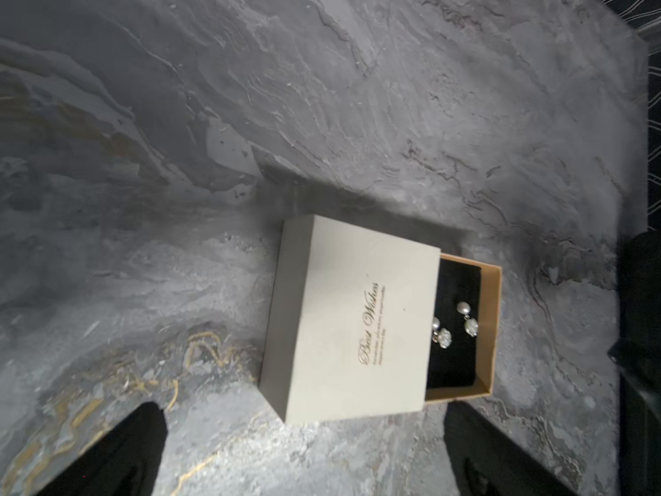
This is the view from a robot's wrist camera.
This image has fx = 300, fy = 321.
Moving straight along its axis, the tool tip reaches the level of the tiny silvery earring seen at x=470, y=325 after 0.110 meters.
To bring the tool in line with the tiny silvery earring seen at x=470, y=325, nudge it right.
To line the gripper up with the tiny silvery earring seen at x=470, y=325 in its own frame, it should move 0.121 meters to the right and 0.055 meters down.
